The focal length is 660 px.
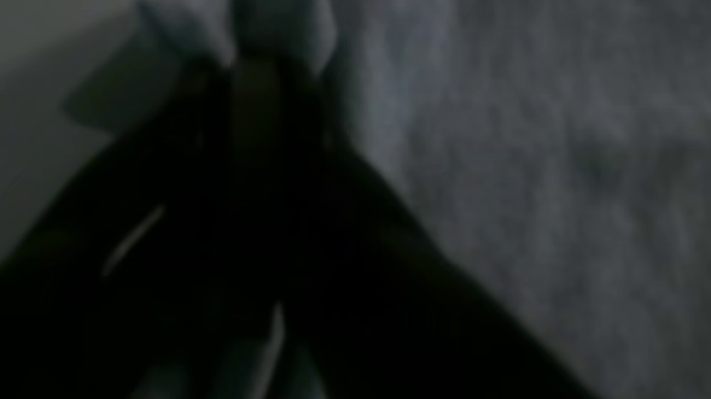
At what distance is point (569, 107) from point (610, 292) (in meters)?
0.04

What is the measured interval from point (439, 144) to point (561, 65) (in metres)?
0.03

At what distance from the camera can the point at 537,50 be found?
0.13 meters

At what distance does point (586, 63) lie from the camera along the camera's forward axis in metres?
0.13

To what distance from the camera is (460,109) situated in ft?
0.41

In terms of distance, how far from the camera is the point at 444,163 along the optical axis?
0.12 m

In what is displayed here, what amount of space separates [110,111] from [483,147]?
2.66 inches

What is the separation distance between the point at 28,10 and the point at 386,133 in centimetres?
6.4

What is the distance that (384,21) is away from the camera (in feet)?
0.38

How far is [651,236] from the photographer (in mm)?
143

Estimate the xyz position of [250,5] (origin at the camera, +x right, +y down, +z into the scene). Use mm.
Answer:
(-18, -33, 106)

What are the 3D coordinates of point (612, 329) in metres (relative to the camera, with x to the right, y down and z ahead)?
(0.049, 0.025, 0.141)

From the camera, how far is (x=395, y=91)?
0.12 meters

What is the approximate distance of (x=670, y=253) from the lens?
14.5 cm

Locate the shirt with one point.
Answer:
(666, 121)
